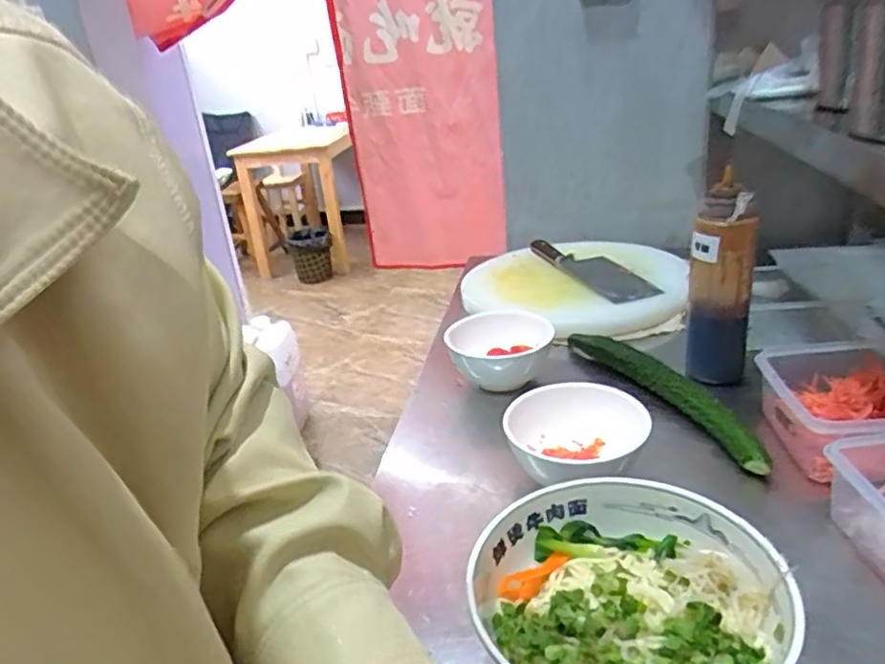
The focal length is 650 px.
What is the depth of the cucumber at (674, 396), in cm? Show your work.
Edges: (574, 333), (771, 471)
True size ≈ 27.7 cm
Size in the image = sqrt((771 - 574)^2 + (471 - 333)^2) = 241 px
Depth = focal length * true size / size in the image = 650 * 27.7 / 241 = 74.7 cm
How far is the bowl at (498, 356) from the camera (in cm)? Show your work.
Edges: (443, 336), (554, 336)
True size ≈ 14.6 cm
Size in the image = 554 - 443 = 111 px
Depth = focal length * true size / size in the image = 650 * 14.6 / 111 = 85.5 cm
